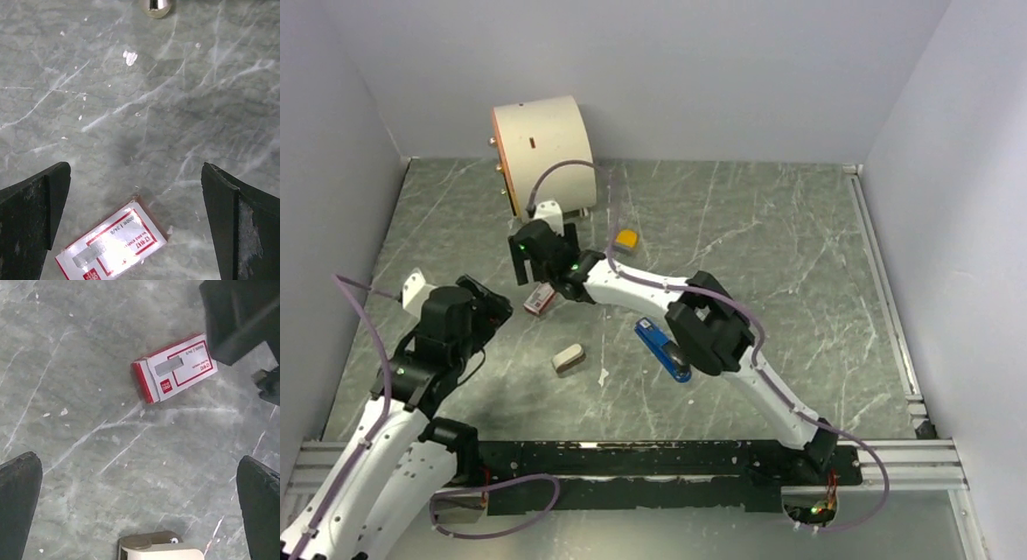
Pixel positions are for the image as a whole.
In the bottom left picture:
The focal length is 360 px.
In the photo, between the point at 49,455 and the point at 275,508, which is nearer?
the point at 275,508

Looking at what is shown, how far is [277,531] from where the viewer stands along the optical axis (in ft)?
0.328

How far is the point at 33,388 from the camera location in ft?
0.835

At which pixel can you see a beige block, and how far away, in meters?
(159, 557), 0.274 meters

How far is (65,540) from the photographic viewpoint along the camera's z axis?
0.272 m

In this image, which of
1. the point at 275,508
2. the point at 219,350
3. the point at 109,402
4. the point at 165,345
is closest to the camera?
the point at 275,508

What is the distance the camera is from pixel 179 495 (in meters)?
0.325

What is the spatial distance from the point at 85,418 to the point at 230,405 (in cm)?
15.2

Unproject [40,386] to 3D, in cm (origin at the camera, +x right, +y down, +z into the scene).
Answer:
(-7.0, -2.4, 25.7)

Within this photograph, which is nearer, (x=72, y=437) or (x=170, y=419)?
(x=72, y=437)

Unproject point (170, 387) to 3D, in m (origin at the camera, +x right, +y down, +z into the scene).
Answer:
(0.025, -0.027, 0.295)

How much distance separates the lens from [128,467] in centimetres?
29.6

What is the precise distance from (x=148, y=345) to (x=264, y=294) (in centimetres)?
11.3

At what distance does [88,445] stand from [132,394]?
0.055 metres

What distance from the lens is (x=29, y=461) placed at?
13.6 cm

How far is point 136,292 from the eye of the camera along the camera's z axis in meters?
0.293

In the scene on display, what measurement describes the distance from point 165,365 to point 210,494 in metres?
0.136

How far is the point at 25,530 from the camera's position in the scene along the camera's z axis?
0.133m
